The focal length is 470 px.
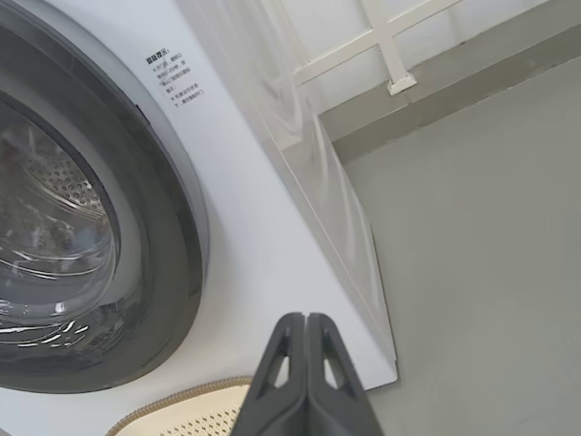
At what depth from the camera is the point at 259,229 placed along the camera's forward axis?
467 mm

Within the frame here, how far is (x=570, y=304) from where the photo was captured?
557 mm

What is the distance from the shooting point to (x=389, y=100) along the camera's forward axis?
1128 millimetres

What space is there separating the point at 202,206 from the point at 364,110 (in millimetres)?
793

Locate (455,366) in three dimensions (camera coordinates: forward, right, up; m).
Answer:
(0.569, 0.203, -0.184)

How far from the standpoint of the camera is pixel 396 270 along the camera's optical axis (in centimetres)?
77.6

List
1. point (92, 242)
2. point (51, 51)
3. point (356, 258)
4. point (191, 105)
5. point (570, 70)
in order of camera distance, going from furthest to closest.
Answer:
point (570, 70) > point (356, 258) > point (92, 242) > point (191, 105) > point (51, 51)

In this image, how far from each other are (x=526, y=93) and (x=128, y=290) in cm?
97.2

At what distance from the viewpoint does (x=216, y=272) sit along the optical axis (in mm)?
499

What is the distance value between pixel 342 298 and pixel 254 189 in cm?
16.0

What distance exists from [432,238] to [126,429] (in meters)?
0.56

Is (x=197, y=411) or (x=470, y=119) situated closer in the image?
(x=197, y=411)

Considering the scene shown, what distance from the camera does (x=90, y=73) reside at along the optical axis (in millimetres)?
354

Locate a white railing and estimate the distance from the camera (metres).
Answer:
(383,36), 1.072 metres

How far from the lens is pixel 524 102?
3.381 feet

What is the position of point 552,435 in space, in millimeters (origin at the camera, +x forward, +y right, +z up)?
(446, 258, -214)

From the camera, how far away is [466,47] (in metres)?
1.21

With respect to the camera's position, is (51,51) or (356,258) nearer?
(51,51)
